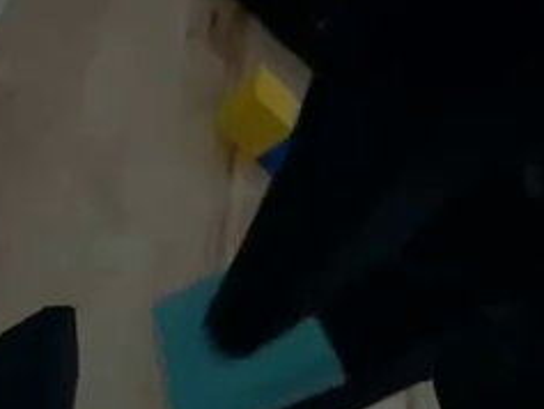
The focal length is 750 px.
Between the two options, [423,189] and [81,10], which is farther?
[81,10]

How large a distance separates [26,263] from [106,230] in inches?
1.81

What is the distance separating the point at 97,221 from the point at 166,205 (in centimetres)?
4.6

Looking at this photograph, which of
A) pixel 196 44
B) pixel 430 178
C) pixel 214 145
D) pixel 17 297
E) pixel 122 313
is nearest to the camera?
pixel 430 178

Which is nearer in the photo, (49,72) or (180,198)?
(49,72)

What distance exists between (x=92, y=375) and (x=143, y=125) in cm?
13.5

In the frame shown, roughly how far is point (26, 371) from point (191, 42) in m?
0.362

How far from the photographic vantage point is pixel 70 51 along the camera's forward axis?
1.096 feet

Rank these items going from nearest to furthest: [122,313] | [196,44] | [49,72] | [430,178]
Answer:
[430,178], [122,313], [49,72], [196,44]

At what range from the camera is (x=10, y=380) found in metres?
0.078

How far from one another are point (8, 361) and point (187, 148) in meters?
0.290

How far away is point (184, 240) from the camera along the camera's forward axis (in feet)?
1.093

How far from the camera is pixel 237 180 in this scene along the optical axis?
0.391 meters

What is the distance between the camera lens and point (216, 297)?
13.4 cm

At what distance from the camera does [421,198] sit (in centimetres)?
14.2

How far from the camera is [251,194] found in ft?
1.295

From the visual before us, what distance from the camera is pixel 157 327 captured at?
0.138 meters

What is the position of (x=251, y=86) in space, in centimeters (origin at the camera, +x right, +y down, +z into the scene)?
(-1.2, -6.2, 39.5)

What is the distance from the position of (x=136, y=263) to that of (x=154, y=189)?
1.77 inches

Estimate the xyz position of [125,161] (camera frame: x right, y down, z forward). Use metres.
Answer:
(-0.066, -0.019, 0.327)

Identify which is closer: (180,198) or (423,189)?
(423,189)

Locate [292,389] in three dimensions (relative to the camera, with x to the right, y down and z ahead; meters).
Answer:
(0.003, 0.032, 0.130)

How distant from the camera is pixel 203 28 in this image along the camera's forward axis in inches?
17.44
